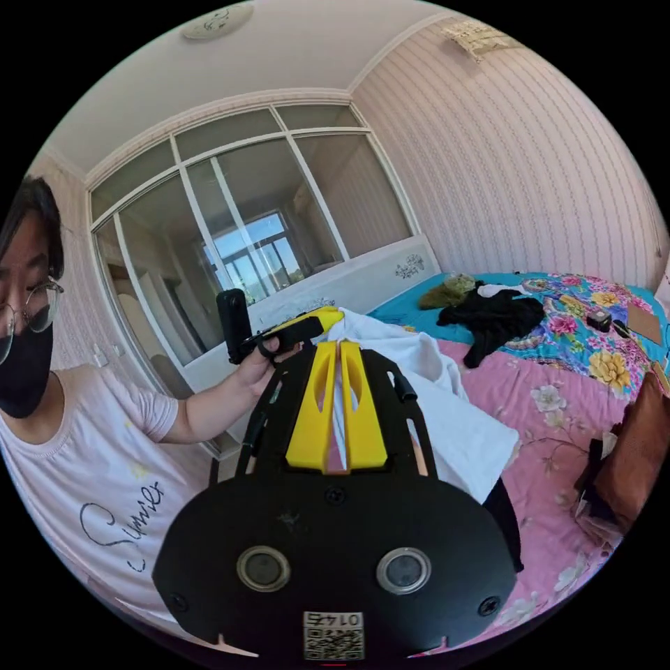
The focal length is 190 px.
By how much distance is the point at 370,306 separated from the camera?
1.94m

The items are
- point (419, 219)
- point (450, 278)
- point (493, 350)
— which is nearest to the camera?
point (493, 350)

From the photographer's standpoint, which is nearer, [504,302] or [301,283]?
[504,302]

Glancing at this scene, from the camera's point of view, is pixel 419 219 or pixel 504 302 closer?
pixel 504 302

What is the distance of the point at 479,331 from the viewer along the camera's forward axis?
92.7 centimetres

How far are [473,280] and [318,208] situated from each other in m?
1.61

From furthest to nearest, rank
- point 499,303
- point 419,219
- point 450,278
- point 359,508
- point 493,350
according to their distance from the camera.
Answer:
1. point 419,219
2. point 450,278
3. point 499,303
4. point 493,350
5. point 359,508

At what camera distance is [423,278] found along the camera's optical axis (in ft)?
7.07

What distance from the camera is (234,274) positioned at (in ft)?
5.25

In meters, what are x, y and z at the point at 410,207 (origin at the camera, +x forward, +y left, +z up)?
(2.074, -1.001, 1.768)

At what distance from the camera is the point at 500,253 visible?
146.0 cm

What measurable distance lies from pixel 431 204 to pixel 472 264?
861 millimetres

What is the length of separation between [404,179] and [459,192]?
792 mm

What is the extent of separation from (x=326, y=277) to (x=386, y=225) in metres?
1.48

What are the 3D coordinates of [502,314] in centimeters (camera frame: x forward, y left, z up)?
(88.7, -99.5, 17.1)

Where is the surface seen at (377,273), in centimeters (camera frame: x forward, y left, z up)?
(192.3, -45.6, 72.1)

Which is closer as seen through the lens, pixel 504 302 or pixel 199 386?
pixel 504 302

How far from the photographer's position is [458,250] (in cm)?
188.9

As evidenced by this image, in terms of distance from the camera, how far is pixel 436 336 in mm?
1144

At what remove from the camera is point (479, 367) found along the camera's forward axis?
0.77 meters

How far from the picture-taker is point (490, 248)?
1521 mm

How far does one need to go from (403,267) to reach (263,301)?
5.079ft

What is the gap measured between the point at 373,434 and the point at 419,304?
1.77 metres
